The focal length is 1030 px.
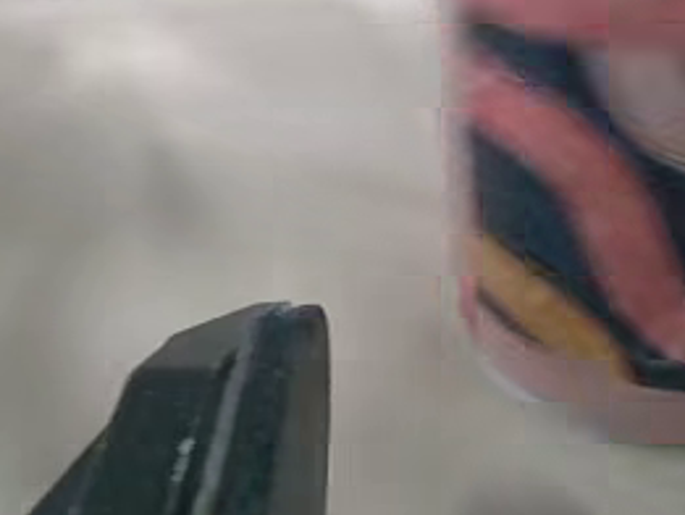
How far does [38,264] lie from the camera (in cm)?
17.1

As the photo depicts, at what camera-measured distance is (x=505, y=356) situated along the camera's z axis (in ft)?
0.414

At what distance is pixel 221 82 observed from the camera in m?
0.215

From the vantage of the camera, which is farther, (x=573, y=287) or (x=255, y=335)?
(x=573, y=287)

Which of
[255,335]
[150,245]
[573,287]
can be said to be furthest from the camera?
[150,245]

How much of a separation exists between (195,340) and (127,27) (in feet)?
0.550

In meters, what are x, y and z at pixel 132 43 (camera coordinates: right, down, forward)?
(-0.047, -0.048, 0.236)

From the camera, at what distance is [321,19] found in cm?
23.3

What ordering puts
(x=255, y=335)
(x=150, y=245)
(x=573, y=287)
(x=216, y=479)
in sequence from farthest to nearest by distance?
(x=150, y=245) → (x=573, y=287) → (x=255, y=335) → (x=216, y=479)

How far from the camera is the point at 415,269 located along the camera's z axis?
15.6 centimetres

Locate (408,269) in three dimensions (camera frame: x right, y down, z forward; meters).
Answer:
(0.010, 0.002, 0.156)

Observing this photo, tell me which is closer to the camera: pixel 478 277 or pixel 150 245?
pixel 478 277

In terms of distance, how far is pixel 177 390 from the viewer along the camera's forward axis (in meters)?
0.079

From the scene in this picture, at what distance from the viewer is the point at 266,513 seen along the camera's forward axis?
0.220 ft

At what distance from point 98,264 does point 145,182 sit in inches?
0.94

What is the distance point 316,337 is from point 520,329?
0.100 feet

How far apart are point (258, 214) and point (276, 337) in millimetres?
86

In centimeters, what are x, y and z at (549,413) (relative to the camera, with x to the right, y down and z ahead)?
(2.5, 1.9, 12.7)

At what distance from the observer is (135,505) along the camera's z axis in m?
0.067

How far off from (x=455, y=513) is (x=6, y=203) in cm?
10.7

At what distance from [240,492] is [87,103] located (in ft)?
0.529

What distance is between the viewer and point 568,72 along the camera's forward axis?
0.094 meters
